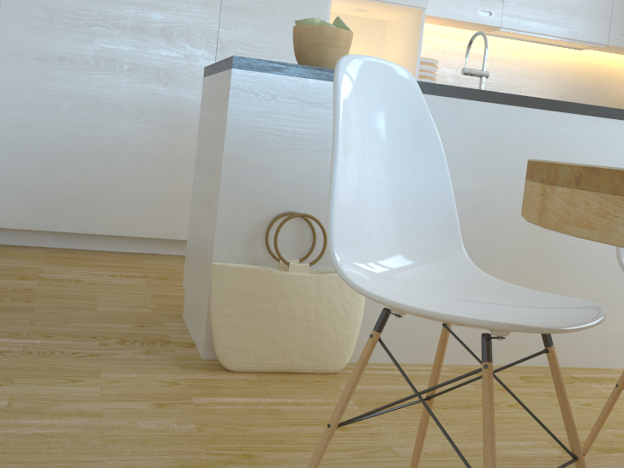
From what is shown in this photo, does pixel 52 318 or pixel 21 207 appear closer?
pixel 52 318

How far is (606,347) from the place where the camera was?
9.31ft

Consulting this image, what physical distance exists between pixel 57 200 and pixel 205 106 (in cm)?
152

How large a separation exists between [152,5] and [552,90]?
2.91m

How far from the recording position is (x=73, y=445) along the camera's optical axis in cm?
169

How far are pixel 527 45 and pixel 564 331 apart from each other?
4.41m

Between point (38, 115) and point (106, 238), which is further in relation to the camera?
point (106, 238)

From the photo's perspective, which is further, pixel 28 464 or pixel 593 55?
pixel 593 55

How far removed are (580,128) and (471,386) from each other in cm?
99

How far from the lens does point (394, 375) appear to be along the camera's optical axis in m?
2.46

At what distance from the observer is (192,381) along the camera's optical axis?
2.20 m

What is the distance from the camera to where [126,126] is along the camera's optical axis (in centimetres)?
396

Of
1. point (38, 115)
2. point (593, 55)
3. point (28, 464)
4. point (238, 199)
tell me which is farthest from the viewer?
point (593, 55)

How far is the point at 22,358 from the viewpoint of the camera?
2.22 metres

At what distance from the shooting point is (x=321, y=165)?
7.95ft

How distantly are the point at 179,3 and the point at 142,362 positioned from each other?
2.30 metres

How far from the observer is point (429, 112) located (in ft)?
5.29

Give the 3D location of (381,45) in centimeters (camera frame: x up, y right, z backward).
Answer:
(124, 46, -490)

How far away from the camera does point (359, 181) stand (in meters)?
1.44

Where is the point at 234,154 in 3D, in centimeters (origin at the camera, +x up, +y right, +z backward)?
(25, -24, -234)

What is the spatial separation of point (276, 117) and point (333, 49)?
12.4 inches

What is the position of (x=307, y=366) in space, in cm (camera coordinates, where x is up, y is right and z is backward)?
(-41, -1, -236)

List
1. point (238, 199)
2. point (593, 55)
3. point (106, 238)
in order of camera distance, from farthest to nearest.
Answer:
point (593, 55)
point (106, 238)
point (238, 199)
